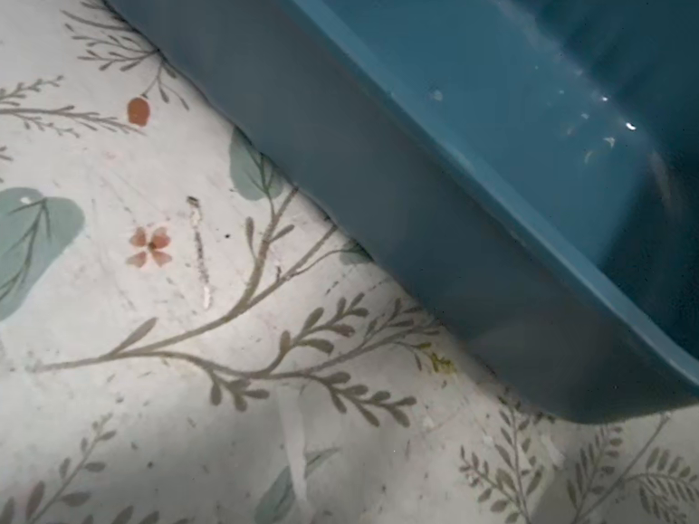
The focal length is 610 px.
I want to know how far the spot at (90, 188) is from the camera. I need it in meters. 0.160 meters
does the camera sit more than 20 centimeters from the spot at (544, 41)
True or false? True
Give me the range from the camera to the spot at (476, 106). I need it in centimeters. 21.9 centimeters
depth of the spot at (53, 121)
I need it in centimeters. 16.3 centimeters
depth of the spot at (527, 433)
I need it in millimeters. 176 millimeters
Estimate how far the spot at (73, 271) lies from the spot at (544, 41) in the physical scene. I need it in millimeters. 195 millimeters
